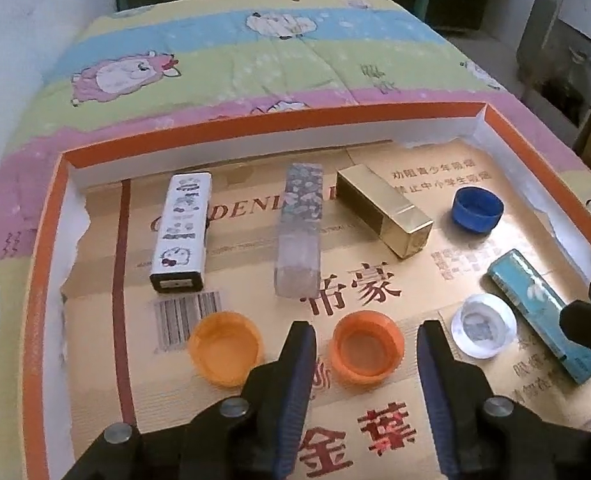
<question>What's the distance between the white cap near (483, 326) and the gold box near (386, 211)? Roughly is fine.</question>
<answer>7cm.</answer>
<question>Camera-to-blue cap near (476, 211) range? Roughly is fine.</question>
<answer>21cm.</answer>
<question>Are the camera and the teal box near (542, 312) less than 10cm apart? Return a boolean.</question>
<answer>False</answer>
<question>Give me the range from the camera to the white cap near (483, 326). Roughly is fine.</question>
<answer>16cm.</answer>
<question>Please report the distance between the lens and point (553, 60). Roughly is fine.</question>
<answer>115cm.</answer>
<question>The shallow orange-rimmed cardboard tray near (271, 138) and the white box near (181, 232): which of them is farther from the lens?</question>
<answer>The shallow orange-rimmed cardboard tray.</answer>
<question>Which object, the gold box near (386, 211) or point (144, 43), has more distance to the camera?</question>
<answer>Point (144, 43).</answer>
